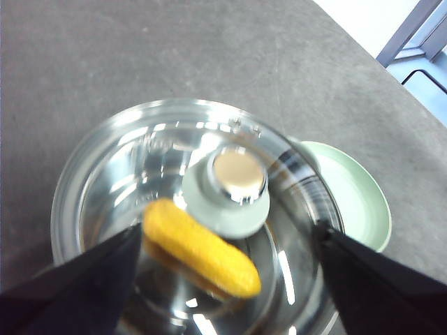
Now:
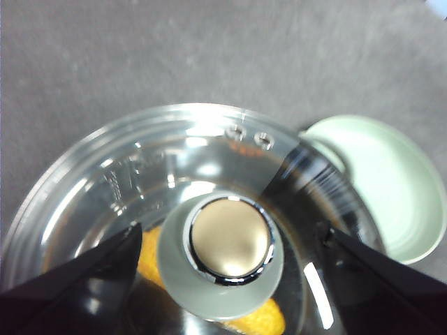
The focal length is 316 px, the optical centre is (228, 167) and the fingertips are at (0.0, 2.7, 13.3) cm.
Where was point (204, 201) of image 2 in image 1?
[218, 152]
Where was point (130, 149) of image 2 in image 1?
[151, 129]
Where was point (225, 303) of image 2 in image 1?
[231, 223]
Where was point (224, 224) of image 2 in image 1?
[234, 166]
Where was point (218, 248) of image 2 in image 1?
[231, 178]
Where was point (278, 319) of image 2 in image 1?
[255, 279]
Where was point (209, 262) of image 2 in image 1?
[226, 185]
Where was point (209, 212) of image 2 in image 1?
[223, 157]
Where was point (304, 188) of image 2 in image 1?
[289, 189]
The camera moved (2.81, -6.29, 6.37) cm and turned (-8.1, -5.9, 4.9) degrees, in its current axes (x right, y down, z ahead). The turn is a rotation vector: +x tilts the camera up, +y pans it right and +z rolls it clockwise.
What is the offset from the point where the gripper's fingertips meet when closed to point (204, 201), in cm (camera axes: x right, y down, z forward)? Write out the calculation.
In image 1: (218, 152)
Lens distortion: small
Corrected for the turn = (218, 152) rotated by (8.1, 5.9, -4.9) degrees = (247, 106)
Parallax in y = 106 − 201 = -95 px
Pixels from centre = 106 − 167 = -61 px
Depth = (focal length × move down − pixels from centre × move ahead) ÷ parallax = (316 × (-6.29) − (-61) × 6.37) ÷ (-95) = (-1987.64 − (-388.57)) ÷ (-95) = -1599.07 ÷ (-95) = 16.8 cm
Right of the camera = (x − centre x) × depth ÷ focal length = (204 − 228) × 16.8 ÷ 316 = -1.3 cm
Down from the camera = (y − centre y) × depth ÷ focal length = (201 − 167) × 16.8 ÷ 316 = 1.8 cm
Offset = (right, down, depth) − fingertips = (-1.3, 1.8, 16.8) − (0.0, 2.7, 13.3) = (-1.3, -0.9, 3.5) cm
Is that point where the fingertips would close? no
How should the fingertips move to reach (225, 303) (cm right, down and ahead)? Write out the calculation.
In image 1: (231, 223)
Lens distortion: small
Corrected for the turn = (231, 223) rotated by (8.1, 5.9, -4.9) degrees = (266, 176)
Parallax in y = 176 − 303 = -127 px
Pixels from centre = 176 − 167 = 9 px
Depth = (focal length × move down − pixels from centre × move ahead) ÷ parallax = (316 × (-6.29) − 9 × 6.37) ÷ (-127) = (-1987.64 − 57.33) ÷ (-127) = -2044.97 ÷ (-127) = 16.1 cm
Right of the camera = (x − centre x) × depth ÷ focal length = (225 − 228) × 16.1 ÷ 316 = -0.2 cm
Down from the camera = (y − centre y) × depth ÷ focal length = (303 − 167) × 16.1 ÷ 316 = 6.9 cm
Offset = (right, down, depth) − fingertips = (-0.2, 6.9, 16.1) − (0.0, 2.7, 13.3) = (-0.2, 4.2, 2.8) cm
Is that point where the fingertips would close? no
